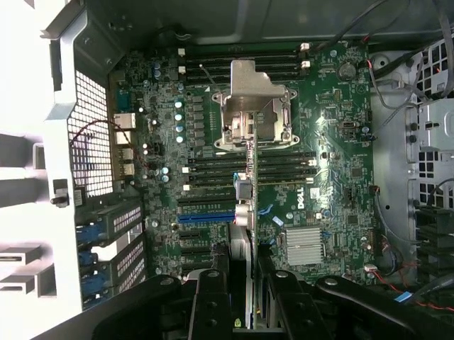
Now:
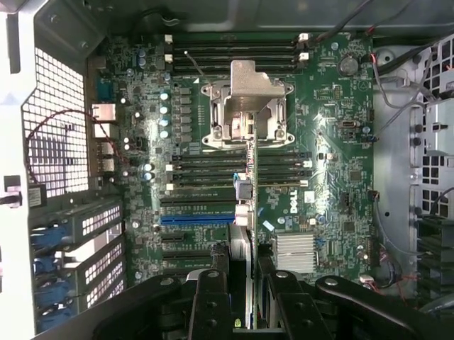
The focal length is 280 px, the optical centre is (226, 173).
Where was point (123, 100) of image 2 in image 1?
[140, 110]
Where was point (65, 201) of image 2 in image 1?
[96, 202]
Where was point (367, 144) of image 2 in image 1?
[367, 143]
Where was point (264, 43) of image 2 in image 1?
[269, 53]
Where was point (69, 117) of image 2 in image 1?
[96, 126]
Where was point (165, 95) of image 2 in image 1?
[179, 104]
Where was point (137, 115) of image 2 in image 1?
[154, 122]
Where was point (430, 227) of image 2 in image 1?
[427, 217]
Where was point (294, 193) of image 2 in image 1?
[301, 190]
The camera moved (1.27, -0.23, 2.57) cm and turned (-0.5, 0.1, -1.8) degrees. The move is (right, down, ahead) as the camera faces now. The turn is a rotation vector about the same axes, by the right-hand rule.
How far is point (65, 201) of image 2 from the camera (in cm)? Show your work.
Match in image 1: (96, 202)
Lens distortion: small
With the camera's turn undone = (96, 202) rotated by (0.5, -0.1, 1.8) degrees = (95, 195)
Disparity in x = 95 - 65 = 30 px
Pixels from centre = 95 - 226 = -131 px
Depth = (focal length · move right - pixels from centre · move ahead) / disparity = (280 · 1.27 - (-131) · 2.57) / 30 = (355.6 - (-336.67)) / 30 = 692.27 / 30 = 23.1 cm
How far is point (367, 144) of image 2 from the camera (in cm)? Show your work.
Match in image 1: (367, 143)
Lens distortion: small
With the camera's turn undone = (367, 143) rotated by (0.5, -0.1, 1.8) degrees = (367, 145)
Disparity in y = 145 - 144 = 1 px, too small to triangulate
Depth ≈ 31.5 cm
